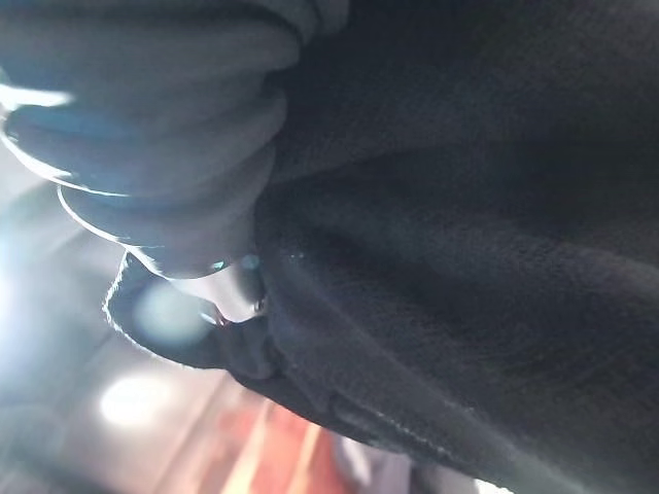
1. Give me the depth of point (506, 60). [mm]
about 57 mm
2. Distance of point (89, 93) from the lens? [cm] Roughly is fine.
about 5 cm
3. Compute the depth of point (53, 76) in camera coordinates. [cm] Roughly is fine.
about 5 cm
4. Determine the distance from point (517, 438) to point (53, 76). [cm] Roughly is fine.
about 10 cm
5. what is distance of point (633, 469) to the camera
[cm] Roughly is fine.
about 5 cm
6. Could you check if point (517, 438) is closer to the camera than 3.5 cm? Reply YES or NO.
NO
